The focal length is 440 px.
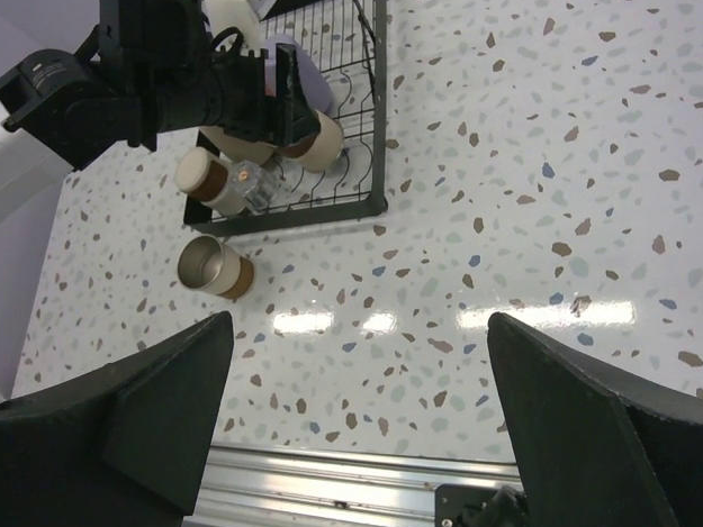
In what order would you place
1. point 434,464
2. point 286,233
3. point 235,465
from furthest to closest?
point 286,233
point 235,465
point 434,464

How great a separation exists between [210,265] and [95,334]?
274 mm

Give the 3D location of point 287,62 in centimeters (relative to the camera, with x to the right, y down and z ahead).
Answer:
(-6.2, -19.6, 43.5)

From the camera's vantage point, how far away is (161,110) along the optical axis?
0.378m

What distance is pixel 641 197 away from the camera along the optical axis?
472 millimetres

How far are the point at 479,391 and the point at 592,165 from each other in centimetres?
29.0

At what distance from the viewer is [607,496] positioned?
2.95 inches

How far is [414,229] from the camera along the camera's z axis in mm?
567

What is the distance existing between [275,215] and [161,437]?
49.3cm

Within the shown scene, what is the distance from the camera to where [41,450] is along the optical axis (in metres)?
0.062

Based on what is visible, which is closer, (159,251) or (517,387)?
(517,387)

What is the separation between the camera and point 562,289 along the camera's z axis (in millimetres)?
477

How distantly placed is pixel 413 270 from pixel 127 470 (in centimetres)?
48.5

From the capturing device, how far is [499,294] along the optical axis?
50.2 cm

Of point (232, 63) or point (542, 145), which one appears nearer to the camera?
point (232, 63)

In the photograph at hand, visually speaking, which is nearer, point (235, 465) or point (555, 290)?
point (555, 290)

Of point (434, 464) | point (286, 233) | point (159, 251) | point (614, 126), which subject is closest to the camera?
point (434, 464)

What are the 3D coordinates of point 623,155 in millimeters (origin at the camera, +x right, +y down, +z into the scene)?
(309, -123, 492)

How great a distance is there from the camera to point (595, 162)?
0.503 m

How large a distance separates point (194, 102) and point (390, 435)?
40.3 cm

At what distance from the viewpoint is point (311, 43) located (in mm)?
736

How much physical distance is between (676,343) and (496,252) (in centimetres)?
20.0

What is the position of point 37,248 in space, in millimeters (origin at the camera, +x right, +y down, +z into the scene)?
(-611, -28, 869)
